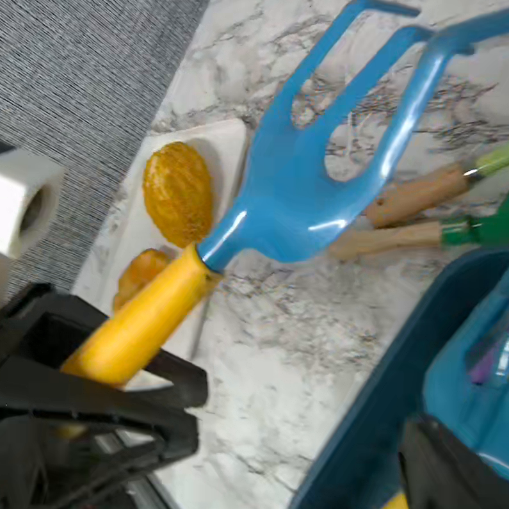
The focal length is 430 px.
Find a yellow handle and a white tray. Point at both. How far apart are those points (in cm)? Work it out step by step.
Yellow handle: at (124, 344), depth ≈ 17.3 cm
White tray: at (218, 141), depth ≈ 59.6 cm
Offset across the image ≈ 13.6 cm
Depth offset = 59.6 - 17.3 = 42.3 cm
Total distance = sqrt(offset across the image^2 + depth offset^2) = sqrt(13.6^2 + 42.3^2) = 44.4 cm
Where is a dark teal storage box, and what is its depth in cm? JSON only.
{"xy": [358, 486], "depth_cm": 28.3}
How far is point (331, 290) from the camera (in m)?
0.391
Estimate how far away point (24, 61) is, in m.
0.706
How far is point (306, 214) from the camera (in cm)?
15.3
